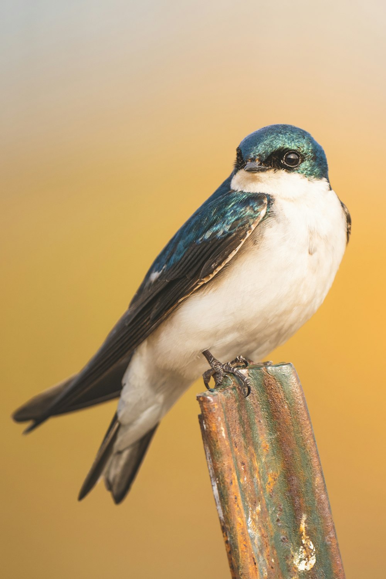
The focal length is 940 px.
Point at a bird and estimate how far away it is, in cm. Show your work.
Location: (213, 298)
Edges: (80, 498), (325, 159)
Size in the image = √((325 − 80)² + (498 − 159)²) = 418 px
Physical size ≈ 12.5 cm
Distance from the camera = focal length × physical size ÷ size in the image = 940 × 12.5 ÷ 418 = 28.1 cm
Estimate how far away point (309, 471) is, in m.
0.226
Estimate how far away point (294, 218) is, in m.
0.271
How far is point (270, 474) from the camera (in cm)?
22.5
